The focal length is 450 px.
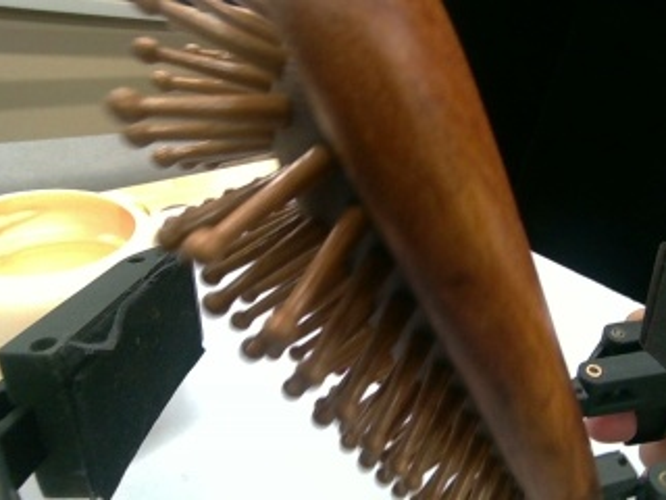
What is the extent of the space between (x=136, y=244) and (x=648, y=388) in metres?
0.22

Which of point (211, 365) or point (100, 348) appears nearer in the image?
point (100, 348)

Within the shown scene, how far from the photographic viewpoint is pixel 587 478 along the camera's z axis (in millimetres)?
80

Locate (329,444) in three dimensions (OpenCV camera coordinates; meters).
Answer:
(-0.001, 0.108, 0.252)

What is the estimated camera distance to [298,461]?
24.1 cm

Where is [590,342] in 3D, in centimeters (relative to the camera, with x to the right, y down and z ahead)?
(21.2, 7.7, 35.4)

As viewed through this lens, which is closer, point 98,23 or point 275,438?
point 275,438

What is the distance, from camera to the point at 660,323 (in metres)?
0.08

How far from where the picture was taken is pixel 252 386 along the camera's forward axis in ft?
0.92

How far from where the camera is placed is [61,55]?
4.322ft

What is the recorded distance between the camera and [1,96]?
1279 mm

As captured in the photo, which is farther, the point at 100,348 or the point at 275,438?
the point at 275,438

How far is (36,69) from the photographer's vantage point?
1300 millimetres

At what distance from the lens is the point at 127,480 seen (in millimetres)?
225

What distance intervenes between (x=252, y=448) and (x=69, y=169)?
61.18 inches

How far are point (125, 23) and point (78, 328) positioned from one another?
5.175 ft

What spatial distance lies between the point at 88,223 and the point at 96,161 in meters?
1.49
